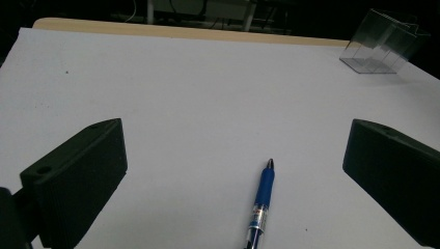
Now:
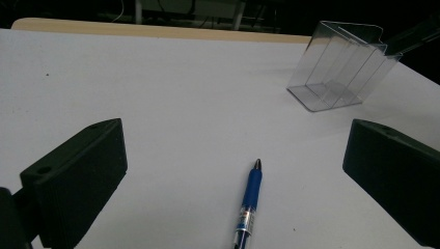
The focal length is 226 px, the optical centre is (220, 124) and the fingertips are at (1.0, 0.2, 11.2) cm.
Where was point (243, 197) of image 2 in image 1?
[256, 196]
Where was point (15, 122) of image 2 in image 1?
[37, 117]
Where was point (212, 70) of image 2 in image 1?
[224, 70]
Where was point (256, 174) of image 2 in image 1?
[269, 174]
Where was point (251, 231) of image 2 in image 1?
[264, 230]
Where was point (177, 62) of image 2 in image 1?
[190, 62]
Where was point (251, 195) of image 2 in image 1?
[264, 194]
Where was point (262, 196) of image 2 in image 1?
[274, 195]
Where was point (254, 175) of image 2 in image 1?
[267, 175]
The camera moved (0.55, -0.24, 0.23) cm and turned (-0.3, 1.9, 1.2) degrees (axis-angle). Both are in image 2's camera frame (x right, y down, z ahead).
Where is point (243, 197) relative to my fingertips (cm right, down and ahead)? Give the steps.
Match in image 1: (256, 196)
Lens distortion: small
Without the rotation = (256, 196) rotated by (0.3, -1.9, -1.2) degrees = (250, 194)
Shift in x = 250 − 243 = 7 px, too small to triangulate
Depth by eye ≈ 18.5 cm
Right of the camera = (x − centre x) × depth ÷ focal length = (243 − 220) × 18.5 ÷ 226 = 1.9 cm
Down from the camera = (y − centre y) × depth ÷ focal length = (197 − 124) × 18.5 ÷ 226 = 6.0 cm
Offset = (right, down, depth) − fingertips = (1.9, 6.0, 18.5) − (1.0, 0.2, 11.2) = (0.9, 5.8, 7.3) cm
Between the fingers? no
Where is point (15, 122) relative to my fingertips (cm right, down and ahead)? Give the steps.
Match in image 1: (37, 117)
Lens distortion: small
Without the rotation = (37, 117) rotated by (0.3, -1.9, -1.2) degrees = (24, 120)
Shift in x = 24 − 15 = 9 px, too small to triangulate
Depth by eye ≈ 19.4 cm
Right of the camera ≈ -17.8 cm
Down from the camera ≈ -0.2 cm
Offset = (right, down, depth) − fingertips = (-17.8, -0.2, 19.4) − (1.0, 0.2, 11.2) = (-18.8, -0.4, 8.2) cm
Between the fingers? no
